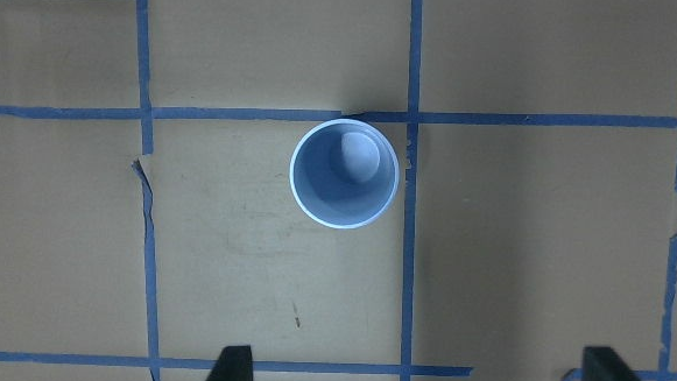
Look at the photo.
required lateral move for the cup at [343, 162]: Left
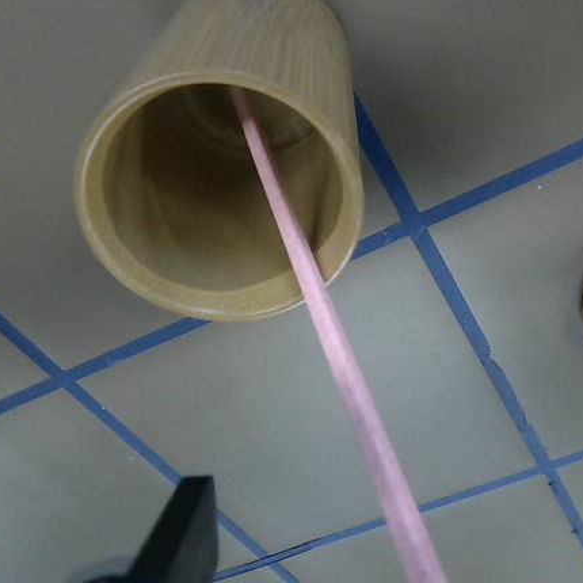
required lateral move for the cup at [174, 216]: Left
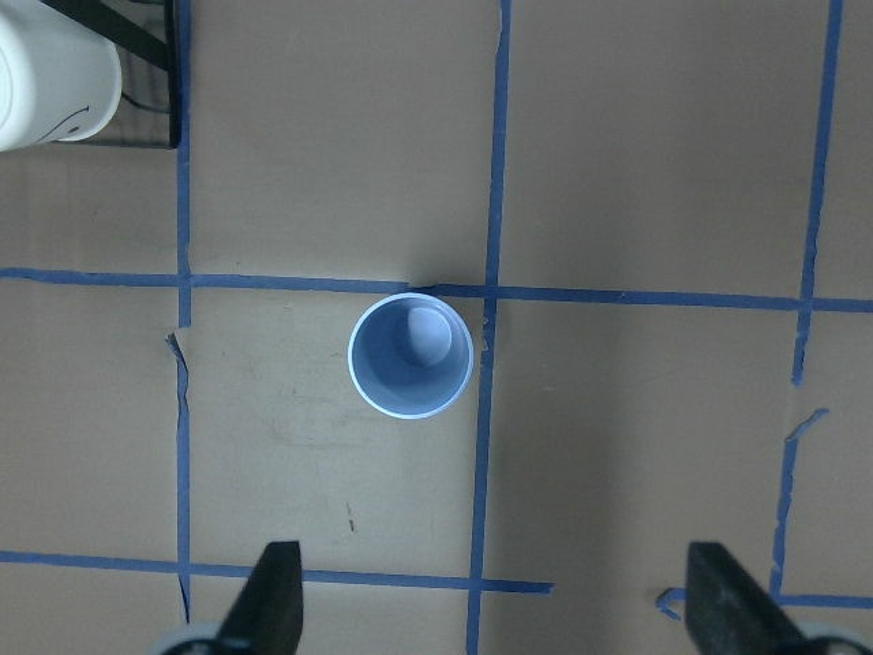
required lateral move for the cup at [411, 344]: Left
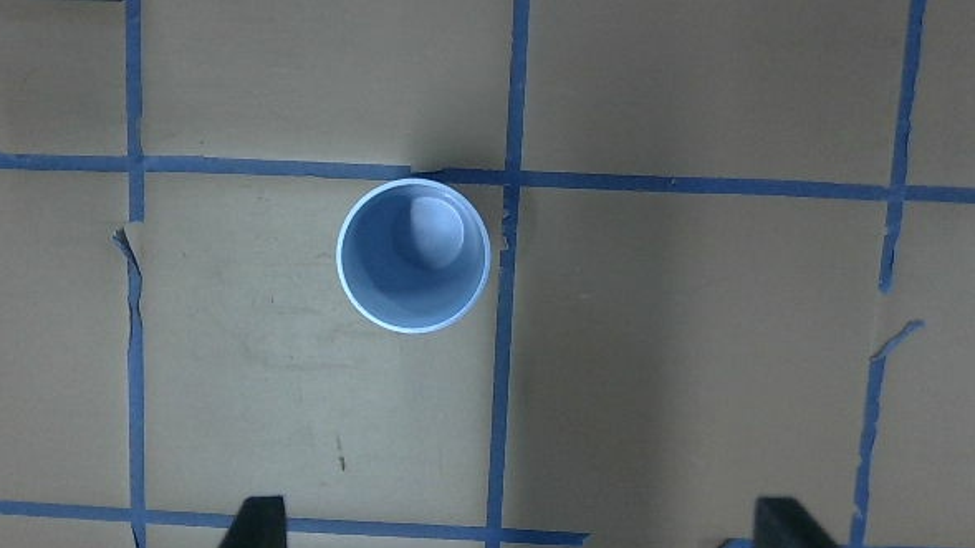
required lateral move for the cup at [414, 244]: Left
